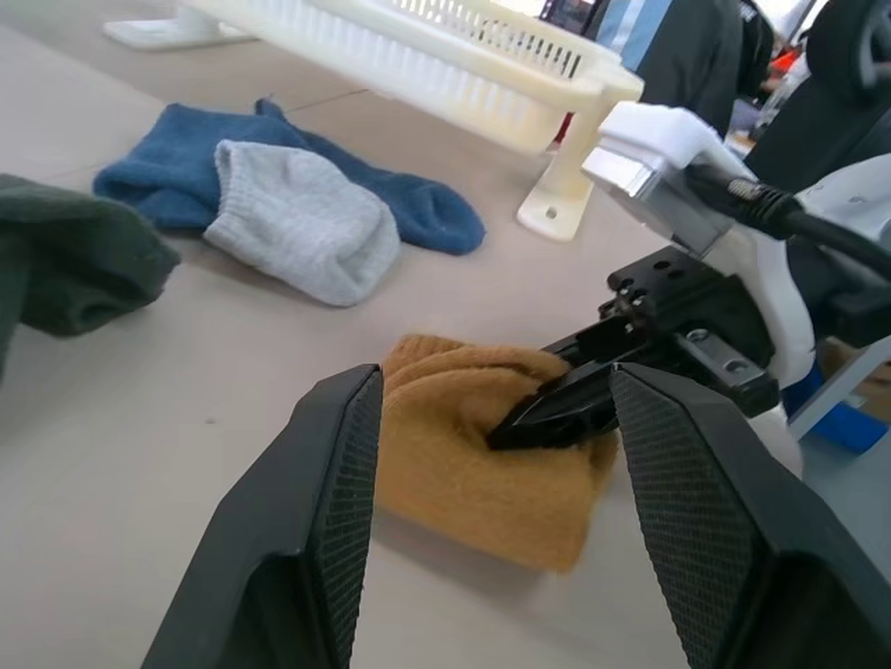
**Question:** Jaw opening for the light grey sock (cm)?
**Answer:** About 9.4 cm

